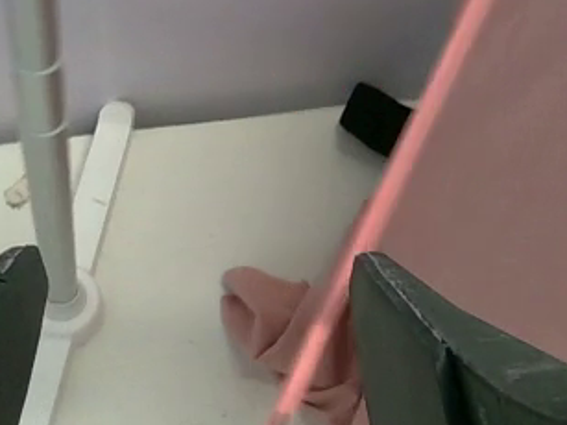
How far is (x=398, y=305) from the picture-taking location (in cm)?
11.3

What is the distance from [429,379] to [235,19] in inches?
20.16

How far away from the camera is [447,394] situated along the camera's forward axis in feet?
0.292

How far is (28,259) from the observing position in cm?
14.2

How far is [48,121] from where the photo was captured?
32.2 cm

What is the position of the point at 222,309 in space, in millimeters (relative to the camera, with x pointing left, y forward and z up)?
(48, 570, -76)

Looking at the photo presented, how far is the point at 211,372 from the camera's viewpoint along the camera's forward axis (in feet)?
1.794

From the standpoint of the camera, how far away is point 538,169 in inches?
12.16

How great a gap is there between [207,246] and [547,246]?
1.158 ft

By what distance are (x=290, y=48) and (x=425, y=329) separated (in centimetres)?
55.2

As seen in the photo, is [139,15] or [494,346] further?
[139,15]

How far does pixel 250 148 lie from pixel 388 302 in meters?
0.539

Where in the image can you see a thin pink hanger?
(440, 85)

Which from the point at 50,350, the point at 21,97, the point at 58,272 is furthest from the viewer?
the point at 50,350

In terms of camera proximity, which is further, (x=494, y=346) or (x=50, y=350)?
(x=50, y=350)

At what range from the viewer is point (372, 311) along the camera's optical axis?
0.434 ft

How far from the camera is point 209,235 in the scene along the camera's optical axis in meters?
0.601

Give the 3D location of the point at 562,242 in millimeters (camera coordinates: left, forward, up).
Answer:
(-101, 274, -11)
